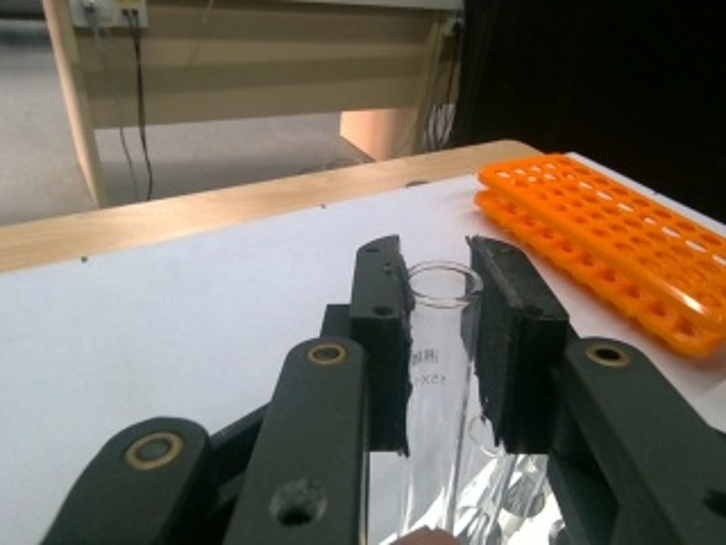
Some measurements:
The photo places the point at (91, 316) at a depth of 0.32 m.
The photo places the point at (325, 346) at a depth of 0.08 m.
The photo places the point at (216, 200) at a depth of 0.49 m.
The photo places the point at (41, 148) at a depth of 2.06 m.
The photo places the point at (128, 173) at a depth of 1.54 m.
The photo places the point at (568, 26) at a depth of 1.26 m.
In this image, the depth of the point at (475, 57) is roughly 1.45 m.
